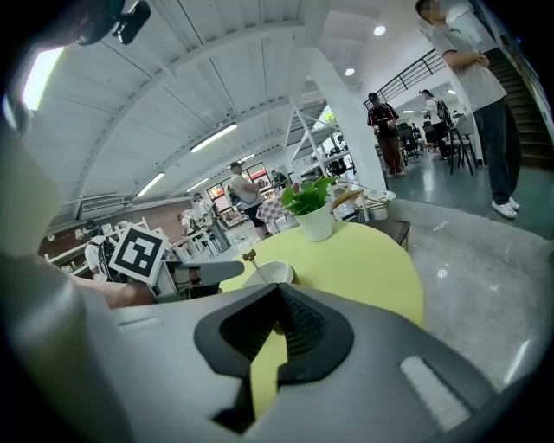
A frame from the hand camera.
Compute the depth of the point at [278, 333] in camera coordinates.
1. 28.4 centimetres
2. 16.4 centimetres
2. 16.4 centimetres
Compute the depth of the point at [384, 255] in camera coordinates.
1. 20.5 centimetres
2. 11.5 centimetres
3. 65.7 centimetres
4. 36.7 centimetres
1. 20.5 centimetres
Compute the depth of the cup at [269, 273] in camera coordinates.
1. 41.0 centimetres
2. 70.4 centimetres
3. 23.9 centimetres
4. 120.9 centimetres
3. 23.9 centimetres
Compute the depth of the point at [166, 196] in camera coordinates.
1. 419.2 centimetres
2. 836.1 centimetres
1. 419.2 centimetres
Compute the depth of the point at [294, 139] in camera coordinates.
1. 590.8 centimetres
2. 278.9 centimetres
2. 278.9 centimetres
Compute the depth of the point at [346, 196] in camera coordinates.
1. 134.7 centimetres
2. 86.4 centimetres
2. 86.4 centimetres
